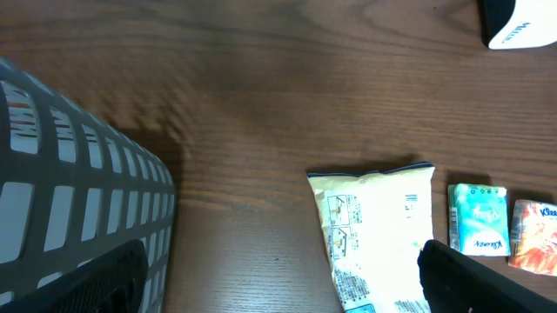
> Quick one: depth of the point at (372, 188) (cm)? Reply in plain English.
28.8 cm.
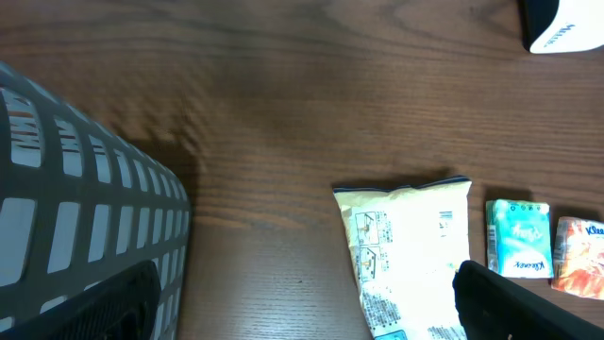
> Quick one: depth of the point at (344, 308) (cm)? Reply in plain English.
31.1 cm.
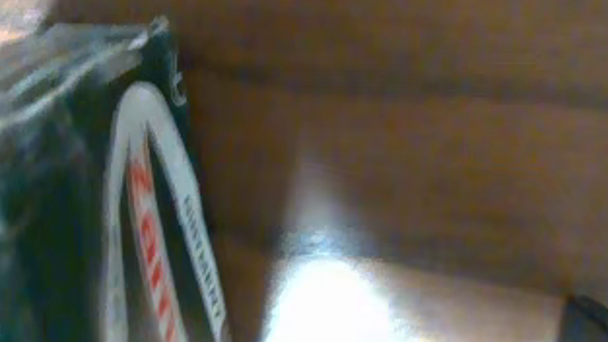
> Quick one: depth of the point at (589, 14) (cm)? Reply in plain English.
8.5 cm.
